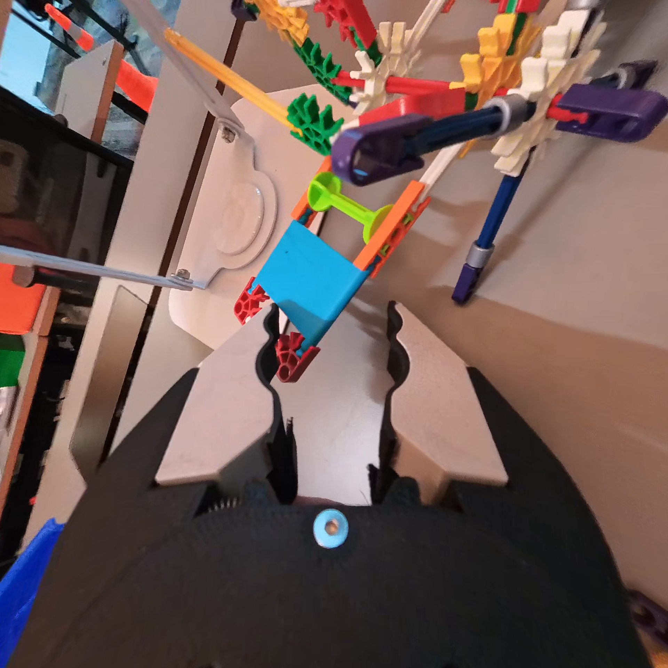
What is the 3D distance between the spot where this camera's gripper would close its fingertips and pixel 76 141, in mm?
1315

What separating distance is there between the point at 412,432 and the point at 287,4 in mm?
178

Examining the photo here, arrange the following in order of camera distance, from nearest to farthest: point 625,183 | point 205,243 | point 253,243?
1. point 625,183
2. point 253,243
3. point 205,243

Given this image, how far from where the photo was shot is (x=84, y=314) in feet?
6.512

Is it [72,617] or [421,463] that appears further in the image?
[421,463]

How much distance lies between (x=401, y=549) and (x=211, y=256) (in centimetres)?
26.8

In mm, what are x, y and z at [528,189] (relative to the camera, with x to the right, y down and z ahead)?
(95, -70, 137)

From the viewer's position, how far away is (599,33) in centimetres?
7.5

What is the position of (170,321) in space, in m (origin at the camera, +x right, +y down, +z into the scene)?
(-0.173, -0.013, 0.297)

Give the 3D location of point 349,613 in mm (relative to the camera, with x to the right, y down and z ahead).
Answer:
(2, 40, 40)

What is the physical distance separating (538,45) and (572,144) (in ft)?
0.204

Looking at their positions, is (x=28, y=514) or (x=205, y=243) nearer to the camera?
(x=205, y=243)

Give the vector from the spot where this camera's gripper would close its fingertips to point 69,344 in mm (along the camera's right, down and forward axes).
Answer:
(-1447, 73, 1379)

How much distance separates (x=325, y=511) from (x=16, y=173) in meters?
1.307

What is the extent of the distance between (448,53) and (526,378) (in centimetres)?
19.1

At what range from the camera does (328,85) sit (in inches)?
5.83

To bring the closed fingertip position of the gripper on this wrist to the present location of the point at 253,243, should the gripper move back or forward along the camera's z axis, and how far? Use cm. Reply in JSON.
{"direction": "forward", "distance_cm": 7.7}

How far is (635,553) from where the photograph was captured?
0.346 ft

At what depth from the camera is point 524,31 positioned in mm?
83

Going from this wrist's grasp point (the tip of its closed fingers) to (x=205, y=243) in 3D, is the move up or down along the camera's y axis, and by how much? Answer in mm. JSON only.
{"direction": "up", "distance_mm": 72}

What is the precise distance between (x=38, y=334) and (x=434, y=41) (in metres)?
1.689

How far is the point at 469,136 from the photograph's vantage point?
0.236ft

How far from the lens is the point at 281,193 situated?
22.4 cm

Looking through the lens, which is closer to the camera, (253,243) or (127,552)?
(127,552)

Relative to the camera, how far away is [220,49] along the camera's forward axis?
0.305 metres

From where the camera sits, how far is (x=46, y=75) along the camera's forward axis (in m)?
3.884

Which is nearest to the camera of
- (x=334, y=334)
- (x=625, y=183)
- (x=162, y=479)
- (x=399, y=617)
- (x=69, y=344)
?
(x=399, y=617)
